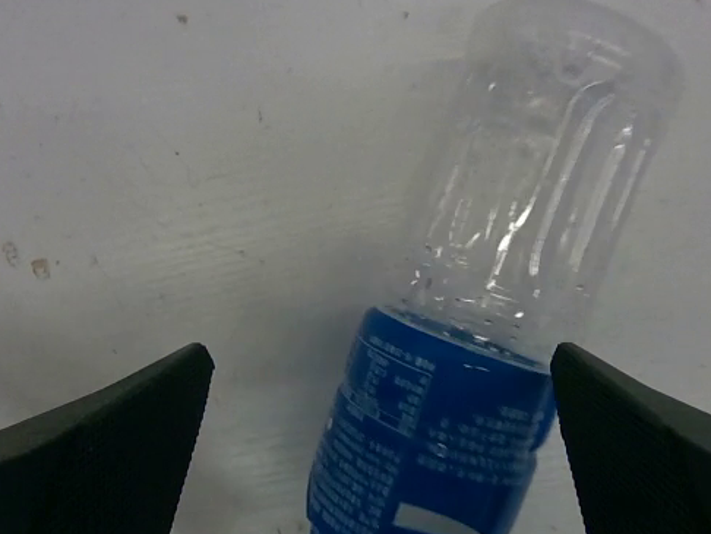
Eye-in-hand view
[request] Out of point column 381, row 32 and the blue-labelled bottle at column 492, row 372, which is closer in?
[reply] The blue-labelled bottle at column 492, row 372.
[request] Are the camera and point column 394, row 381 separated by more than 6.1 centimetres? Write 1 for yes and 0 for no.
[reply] 1
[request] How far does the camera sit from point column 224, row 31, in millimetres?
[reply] Estimated at 201 millimetres.
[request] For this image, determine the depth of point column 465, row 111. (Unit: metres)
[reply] I'd estimate 0.200 metres.
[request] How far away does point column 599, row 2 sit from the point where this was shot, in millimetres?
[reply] The depth is 199 millimetres.
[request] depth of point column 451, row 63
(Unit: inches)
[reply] Point column 451, row 63 sits about 7.9 inches away.
